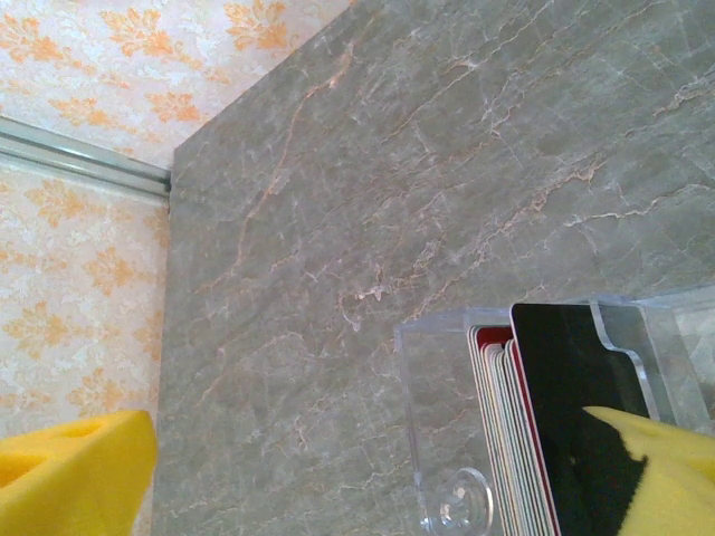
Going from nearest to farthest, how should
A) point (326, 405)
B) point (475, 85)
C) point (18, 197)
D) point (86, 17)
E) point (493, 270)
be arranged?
1. point (493, 270)
2. point (475, 85)
3. point (326, 405)
4. point (86, 17)
5. point (18, 197)

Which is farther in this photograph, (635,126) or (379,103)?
(379,103)

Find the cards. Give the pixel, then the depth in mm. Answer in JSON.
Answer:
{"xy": [520, 447], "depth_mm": 94}

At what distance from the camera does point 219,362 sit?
0.37m

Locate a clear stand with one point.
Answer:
[441,413]

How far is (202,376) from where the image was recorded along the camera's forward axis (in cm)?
38.9

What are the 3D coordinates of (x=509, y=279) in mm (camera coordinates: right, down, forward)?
(74, 5, 206)

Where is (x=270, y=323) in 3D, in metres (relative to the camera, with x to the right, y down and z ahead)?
(-0.061, 0.041, 0.331)

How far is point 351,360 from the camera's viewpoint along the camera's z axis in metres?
0.27

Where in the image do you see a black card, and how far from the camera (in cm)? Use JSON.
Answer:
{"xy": [570, 380], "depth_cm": 10.1}

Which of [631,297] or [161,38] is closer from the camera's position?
[631,297]

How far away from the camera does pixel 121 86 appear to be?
1.336ft

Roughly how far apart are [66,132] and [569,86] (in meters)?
0.50

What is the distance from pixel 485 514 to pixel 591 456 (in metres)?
0.14

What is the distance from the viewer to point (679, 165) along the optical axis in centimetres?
16.6

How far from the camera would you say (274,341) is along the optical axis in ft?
1.06

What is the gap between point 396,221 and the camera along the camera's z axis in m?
0.26

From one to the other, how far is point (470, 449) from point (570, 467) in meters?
0.12

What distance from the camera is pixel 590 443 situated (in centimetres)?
8.5

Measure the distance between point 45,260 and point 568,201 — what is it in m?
0.51
